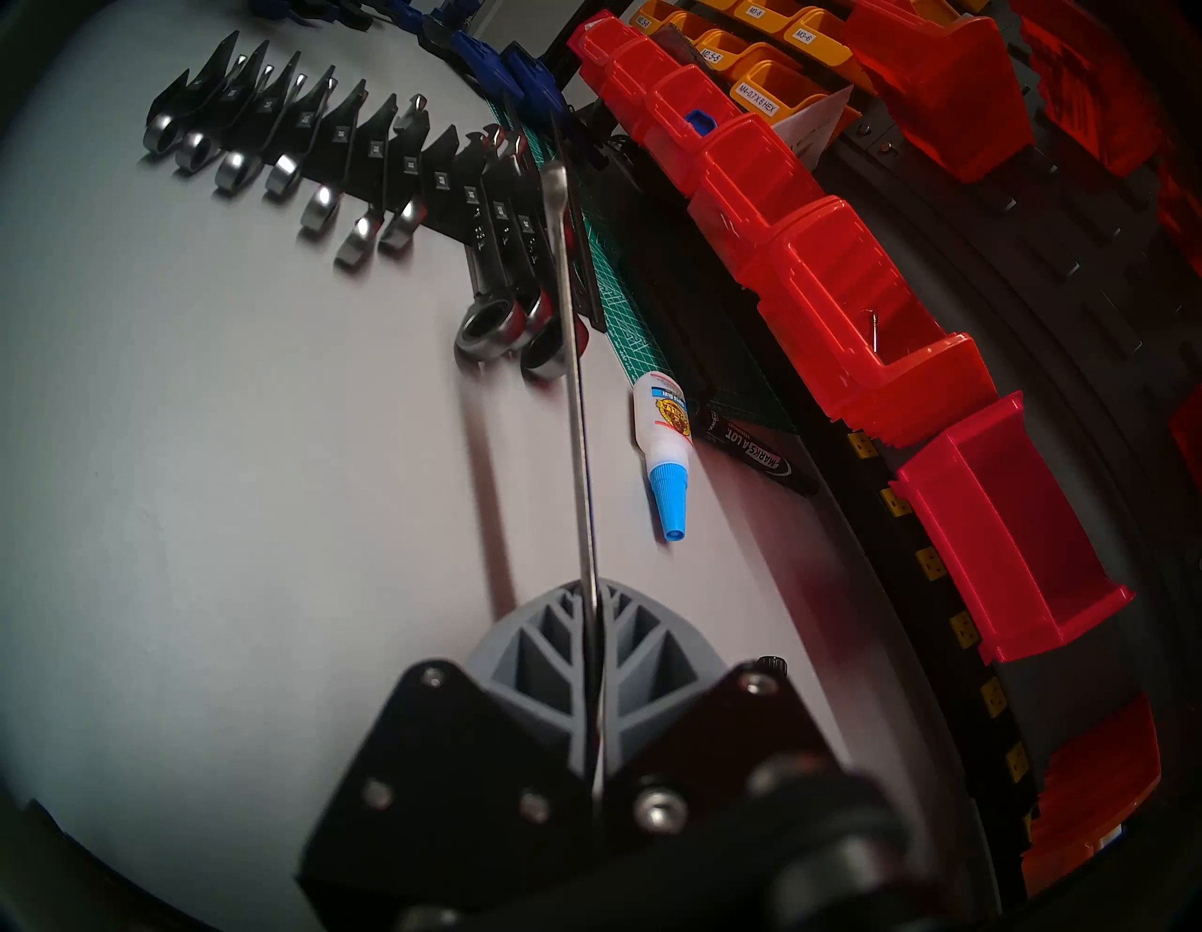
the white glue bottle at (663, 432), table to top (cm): 2
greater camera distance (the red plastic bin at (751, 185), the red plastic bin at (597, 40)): red plastic bin at (597, 40)
